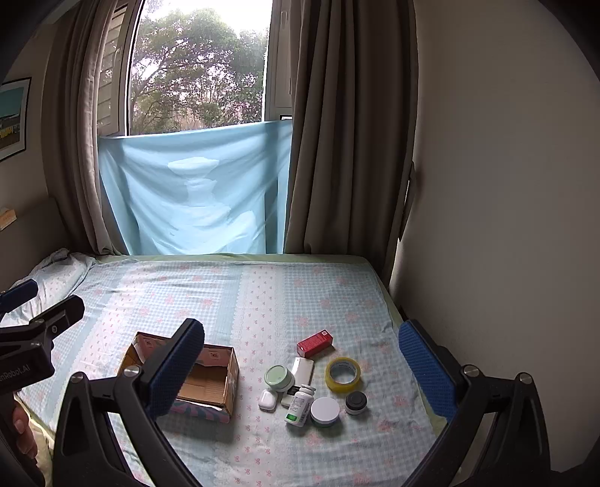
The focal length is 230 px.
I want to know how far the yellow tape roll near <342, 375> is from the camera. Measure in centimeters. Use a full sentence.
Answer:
The yellow tape roll near <342, 375> lies at roughly 54.3 centimeters from the camera.
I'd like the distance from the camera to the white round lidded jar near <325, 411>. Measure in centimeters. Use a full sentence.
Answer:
The camera is separated from the white round lidded jar near <325, 411> by 42.2 centimeters.
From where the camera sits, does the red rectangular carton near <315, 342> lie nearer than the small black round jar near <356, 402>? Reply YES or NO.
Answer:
NO
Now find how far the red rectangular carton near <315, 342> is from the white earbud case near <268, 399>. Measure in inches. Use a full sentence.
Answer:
Going straight from the white earbud case near <268, 399> to the red rectangular carton near <315, 342> covers 8.1 inches.
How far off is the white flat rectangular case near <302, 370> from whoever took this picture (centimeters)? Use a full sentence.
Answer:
The distance from the camera to the white flat rectangular case near <302, 370> is 55.4 centimeters.
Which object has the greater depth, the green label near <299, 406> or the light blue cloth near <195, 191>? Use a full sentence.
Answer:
Looking at the green label near <299, 406> and the light blue cloth near <195, 191>, the one further back is the light blue cloth.
